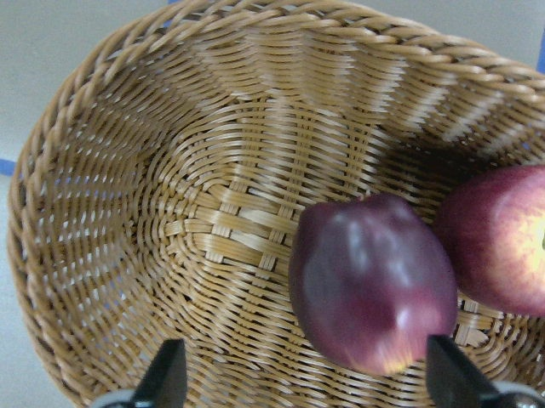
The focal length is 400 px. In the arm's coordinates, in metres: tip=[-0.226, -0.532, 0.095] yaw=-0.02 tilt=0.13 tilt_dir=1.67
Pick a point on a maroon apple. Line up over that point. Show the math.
Maroon apple: pixel (373, 284)
Spot straight below the gripper: (300, 326)
Error right in the image ~ 0.032 m
Error up in the image ~ 0.022 m
Image right, in the arm's axes = (cos(yaw), sin(yaw)) = (cos(-0.02), sin(-0.02)) = (1.000, -0.020)
Image up, in the arm's axes = (-sin(yaw), cos(yaw)) = (0.020, 1.000)
Move = error right * image right + error up * image up = 0.032 * (1.000, -0.020) + 0.022 * (0.020, 1.000) = (0.032, 0.021) m
Goal = tip + move = (-0.226, -0.532) + (0.032, 0.021) = (-0.194, -0.511) m
Distance to move = sqrt(0.032**2 + 0.021**2) = 0.038 m
Lined up before moving (within 0.02 m)? 0.038 >= 0.02, so no
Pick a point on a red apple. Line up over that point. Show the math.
Red apple: pixel (489, 225)
Spot straight below the gripper: (300, 326)
Error right in the image ~ 0.088 m
Error up in the image ~ 0.046 m
Image right, in the arm's axes = (cos(yaw), sin(yaw)) = (cos(-0.02), sin(-0.02)) = (1.000, -0.020)
Image up, in the arm's axes = (-sin(yaw), cos(yaw)) = (0.020, 1.000)
Move = error right * image right + error up * image up = 0.088 * (1.000, -0.020) + 0.046 * (0.020, 1.000) = (0.089, 0.044) m
Goal = tip + move = (-0.226, -0.532) + (0.089, 0.044) = (-0.137, -0.488) m
Distance to move = sqrt(0.089**2 + 0.044**2) = 0.099 m
Lined up before moving (within 0.02 m)? 0.099 >= 0.02, so no
